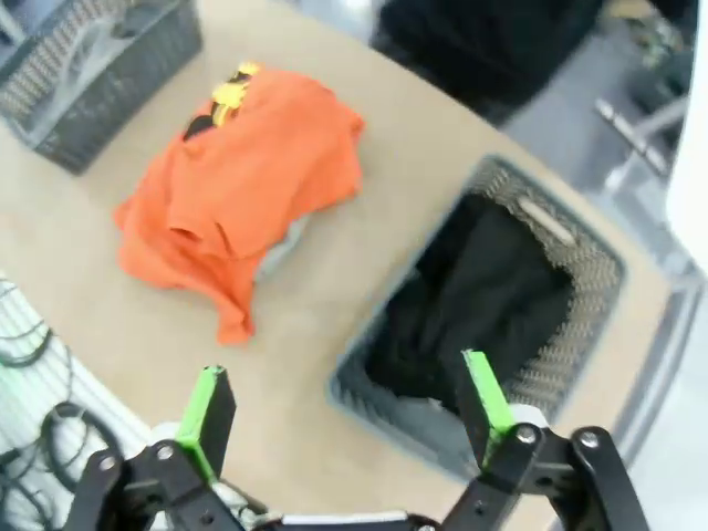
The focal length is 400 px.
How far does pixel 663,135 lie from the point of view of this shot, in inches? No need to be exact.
It's roughly 63in from the lens.
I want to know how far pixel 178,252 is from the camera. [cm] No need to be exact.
Maybe 44cm.
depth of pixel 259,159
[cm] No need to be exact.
That's 42cm.
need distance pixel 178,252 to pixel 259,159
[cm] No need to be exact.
The distance is about 14cm.
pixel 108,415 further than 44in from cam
no
